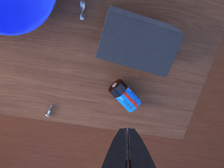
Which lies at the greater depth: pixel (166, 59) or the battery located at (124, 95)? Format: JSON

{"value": "battery located at (124, 95)"}

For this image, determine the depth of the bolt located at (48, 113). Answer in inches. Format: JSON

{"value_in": 17.7}

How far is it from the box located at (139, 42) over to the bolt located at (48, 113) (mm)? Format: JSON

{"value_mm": 252}

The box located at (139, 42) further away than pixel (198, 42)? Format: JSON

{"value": false}

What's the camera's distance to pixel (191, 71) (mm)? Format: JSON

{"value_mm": 404}

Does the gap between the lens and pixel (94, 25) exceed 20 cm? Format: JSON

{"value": true}

